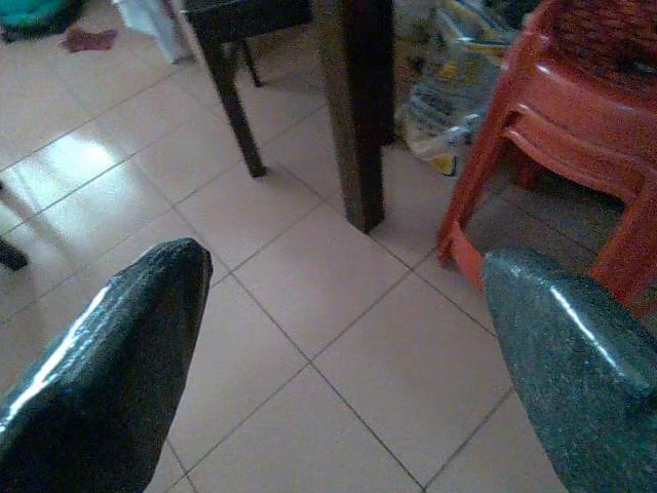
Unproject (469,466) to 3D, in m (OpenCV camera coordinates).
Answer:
(0.216, 0.347, 0.636)

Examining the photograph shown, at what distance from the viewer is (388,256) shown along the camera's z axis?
86.9 centimetres

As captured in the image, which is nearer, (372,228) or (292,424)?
(292,424)

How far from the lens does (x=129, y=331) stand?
2.54 inches

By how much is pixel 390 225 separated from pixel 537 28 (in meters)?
0.491

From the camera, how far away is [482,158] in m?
0.596

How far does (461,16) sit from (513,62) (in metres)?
0.322

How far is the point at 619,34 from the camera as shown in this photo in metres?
0.451

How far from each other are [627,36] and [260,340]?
713 millimetres

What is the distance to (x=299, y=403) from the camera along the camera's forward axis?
730 mm

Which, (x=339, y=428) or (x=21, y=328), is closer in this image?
(x=339, y=428)

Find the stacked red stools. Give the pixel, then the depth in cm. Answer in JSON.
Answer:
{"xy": [574, 134], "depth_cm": 44.2}

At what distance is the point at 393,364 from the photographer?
2.452 ft

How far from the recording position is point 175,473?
68.8 cm

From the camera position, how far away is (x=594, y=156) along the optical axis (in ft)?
1.433

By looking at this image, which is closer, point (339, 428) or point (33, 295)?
point (339, 428)

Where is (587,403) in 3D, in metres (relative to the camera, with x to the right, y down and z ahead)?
(0.040, 0.025, 0.064)

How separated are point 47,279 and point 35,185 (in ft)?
1.164
